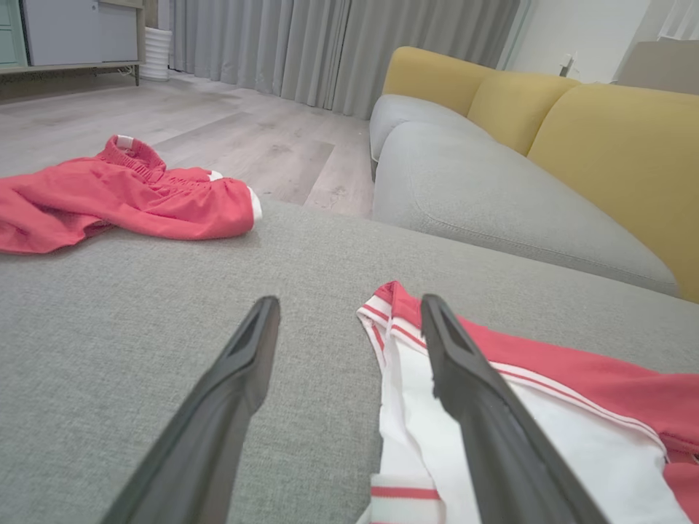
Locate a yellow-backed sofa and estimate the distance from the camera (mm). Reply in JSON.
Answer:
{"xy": [647, 160], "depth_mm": 887}

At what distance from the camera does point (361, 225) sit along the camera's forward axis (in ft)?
1.372

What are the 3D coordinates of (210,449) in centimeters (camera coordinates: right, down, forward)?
(-2.4, 3.3, 6.0)

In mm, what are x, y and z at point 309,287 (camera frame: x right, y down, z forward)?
(-31, 19, 274)

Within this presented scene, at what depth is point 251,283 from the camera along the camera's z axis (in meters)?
0.263

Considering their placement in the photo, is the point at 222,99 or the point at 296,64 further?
the point at 296,64

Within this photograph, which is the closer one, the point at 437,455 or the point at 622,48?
the point at 437,455

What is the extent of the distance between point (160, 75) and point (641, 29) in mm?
3098

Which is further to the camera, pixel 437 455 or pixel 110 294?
pixel 110 294

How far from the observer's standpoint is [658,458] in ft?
0.604

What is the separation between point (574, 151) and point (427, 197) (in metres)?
0.860

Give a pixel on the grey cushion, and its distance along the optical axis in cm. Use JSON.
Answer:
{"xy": [64, 349], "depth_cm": 18.5}

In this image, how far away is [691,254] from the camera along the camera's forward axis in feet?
2.309

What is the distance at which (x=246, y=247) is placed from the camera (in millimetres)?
306

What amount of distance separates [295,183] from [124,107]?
1.215 m

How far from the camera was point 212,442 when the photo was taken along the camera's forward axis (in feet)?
0.201

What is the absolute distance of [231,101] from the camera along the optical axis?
2.807 m

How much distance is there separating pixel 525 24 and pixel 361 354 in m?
3.533

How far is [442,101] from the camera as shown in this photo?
265.7cm
